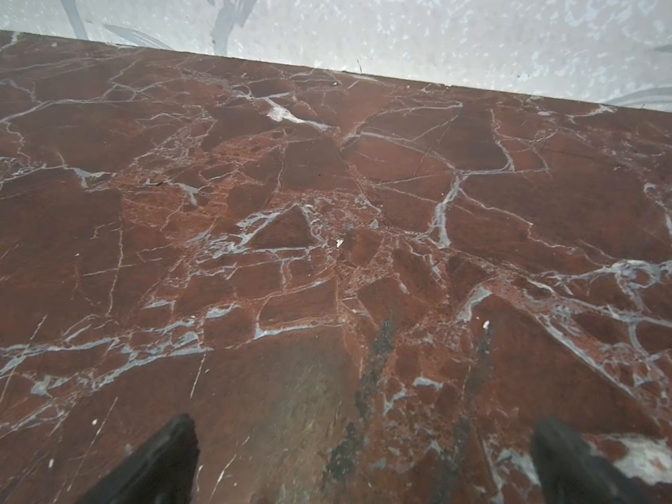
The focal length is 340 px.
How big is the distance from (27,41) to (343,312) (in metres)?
0.535

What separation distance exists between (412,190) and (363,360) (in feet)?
0.441

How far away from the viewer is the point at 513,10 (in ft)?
1.089

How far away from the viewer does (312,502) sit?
0.473ft

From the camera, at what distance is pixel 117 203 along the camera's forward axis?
0.258 meters

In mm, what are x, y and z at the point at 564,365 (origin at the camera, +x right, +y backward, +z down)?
(122, -173, 57)

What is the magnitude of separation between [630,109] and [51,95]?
59.4 cm

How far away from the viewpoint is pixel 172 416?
0.167m

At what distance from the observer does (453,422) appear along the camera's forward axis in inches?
6.29

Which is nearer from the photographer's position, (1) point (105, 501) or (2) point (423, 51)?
(1) point (105, 501)

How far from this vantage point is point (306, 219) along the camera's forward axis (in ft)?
0.797

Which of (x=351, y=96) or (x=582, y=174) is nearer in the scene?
(x=582, y=174)

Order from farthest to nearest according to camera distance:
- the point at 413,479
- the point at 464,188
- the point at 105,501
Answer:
1. the point at 464,188
2. the point at 413,479
3. the point at 105,501

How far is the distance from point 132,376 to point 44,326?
6.3cm

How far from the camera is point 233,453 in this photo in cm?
15.6

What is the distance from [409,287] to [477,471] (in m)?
0.092

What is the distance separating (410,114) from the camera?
0.325m

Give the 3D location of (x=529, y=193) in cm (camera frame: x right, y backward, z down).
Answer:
(15.3, -25.4, -4.3)

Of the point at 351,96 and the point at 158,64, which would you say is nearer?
the point at 351,96

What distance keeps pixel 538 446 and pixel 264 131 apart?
29.4 cm

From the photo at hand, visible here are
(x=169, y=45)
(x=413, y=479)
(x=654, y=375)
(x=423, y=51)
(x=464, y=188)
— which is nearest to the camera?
(x=413, y=479)

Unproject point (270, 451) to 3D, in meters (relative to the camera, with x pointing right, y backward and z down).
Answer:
(-0.028, -0.156, 0.082)

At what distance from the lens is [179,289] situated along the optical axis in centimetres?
21.0
